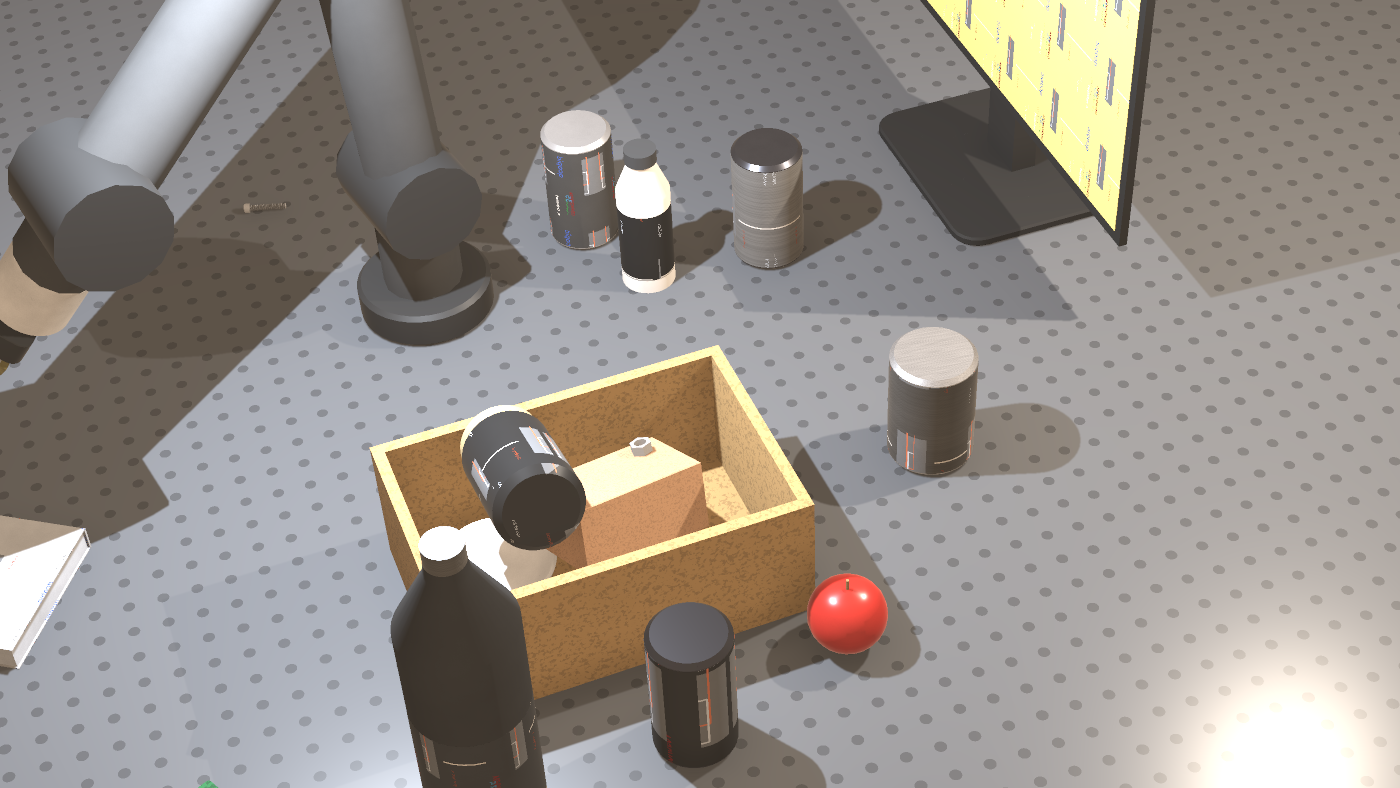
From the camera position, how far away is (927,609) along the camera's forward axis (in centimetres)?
177.7

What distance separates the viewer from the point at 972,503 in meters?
1.860

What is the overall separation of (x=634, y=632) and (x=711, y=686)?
130mm

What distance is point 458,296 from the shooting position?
2.028m

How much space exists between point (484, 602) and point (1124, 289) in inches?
32.98

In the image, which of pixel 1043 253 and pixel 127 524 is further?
pixel 1043 253

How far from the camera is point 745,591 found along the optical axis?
5.701 feet

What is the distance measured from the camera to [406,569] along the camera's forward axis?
1763mm

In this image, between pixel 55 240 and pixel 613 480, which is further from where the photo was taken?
pixel 613 480

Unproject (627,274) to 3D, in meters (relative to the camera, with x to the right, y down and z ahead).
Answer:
(-0.068, -0.112, 2.069)

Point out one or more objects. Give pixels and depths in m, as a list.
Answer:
- nut (641,446): 1.794 m
- bolt (263,207): 2.183 m

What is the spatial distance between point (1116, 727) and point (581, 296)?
67.5 cm

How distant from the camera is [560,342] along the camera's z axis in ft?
6.656

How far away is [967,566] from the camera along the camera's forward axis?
71.21 inches

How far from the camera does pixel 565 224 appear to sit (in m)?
2.103

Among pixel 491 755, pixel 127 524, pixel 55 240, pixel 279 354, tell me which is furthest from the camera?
pixel 279 354

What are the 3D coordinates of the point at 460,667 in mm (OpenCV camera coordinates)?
(-157, 179, 1447)

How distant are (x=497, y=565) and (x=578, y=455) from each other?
114 millimetres
